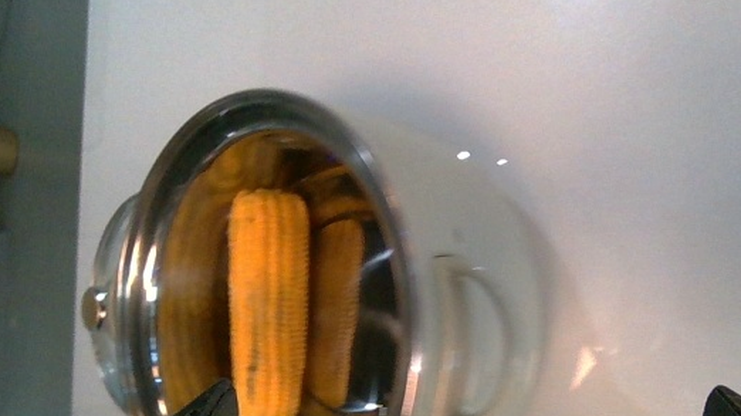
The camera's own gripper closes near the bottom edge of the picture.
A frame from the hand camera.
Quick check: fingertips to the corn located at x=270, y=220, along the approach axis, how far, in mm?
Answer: 233 mm
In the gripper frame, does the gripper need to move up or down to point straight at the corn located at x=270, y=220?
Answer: down
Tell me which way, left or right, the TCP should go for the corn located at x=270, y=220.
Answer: left
